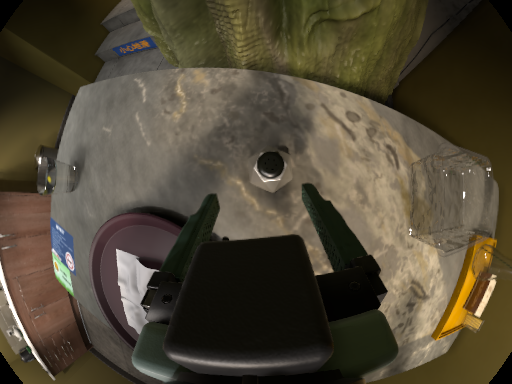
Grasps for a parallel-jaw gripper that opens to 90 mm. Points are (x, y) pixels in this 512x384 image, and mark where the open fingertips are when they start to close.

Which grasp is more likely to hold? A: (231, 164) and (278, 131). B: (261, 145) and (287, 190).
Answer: B

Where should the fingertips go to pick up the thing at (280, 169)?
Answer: [[255, 140], [286, 200]]

